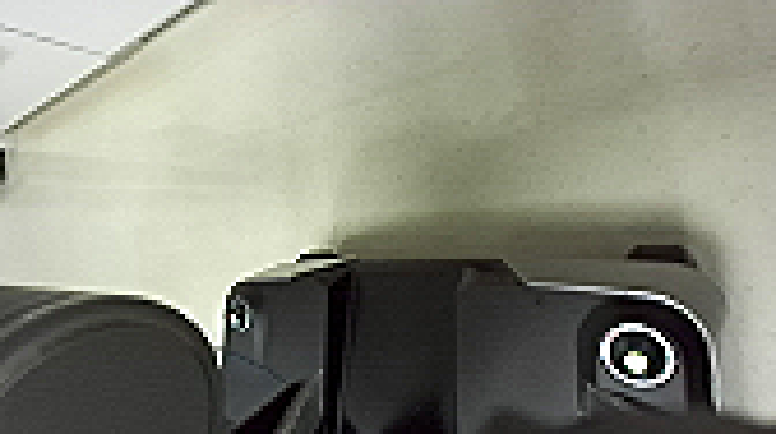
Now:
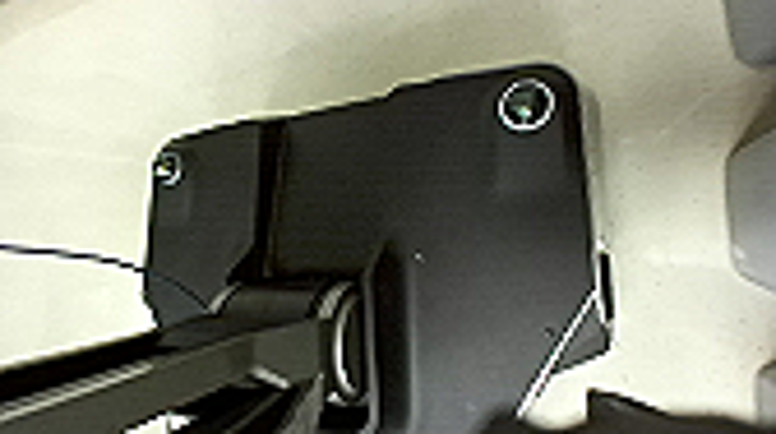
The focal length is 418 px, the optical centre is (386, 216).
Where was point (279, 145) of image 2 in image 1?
[348, 299]
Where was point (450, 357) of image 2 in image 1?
out of view
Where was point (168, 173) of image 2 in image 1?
[238, 320]
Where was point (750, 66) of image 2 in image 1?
out of view
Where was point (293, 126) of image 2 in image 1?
[361, 279]
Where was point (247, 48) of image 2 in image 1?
[315, 142]
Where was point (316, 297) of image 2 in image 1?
out of view
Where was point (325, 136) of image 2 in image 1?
[395, 299]
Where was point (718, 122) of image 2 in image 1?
out of view
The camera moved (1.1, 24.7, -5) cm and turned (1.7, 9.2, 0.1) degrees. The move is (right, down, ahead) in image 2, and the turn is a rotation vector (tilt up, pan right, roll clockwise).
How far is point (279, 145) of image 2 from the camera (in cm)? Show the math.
Match in image 1: (348, 299)
Lens distortion: small
Corrected for the turn = (348, 299) rotated by (-1.7, -9.2, -0.1) degrees = (278, 315)
Disparity in y = 315 - 145 = 170 px
Pixels from centre = 315 - 216 = 99 px
Depth = (focal length × move down - pixels from centre × move ahead) / disparity = (418 × 24.7 - 99 × (-5)) / 170 = (10324.6 - (-495)) / 170 = 10819.6 / 170 = 63.6 cm
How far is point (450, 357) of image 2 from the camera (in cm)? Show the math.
Match in image 1: out of view, so can't triangulate
Estimated depth ≈ 44.2 cm
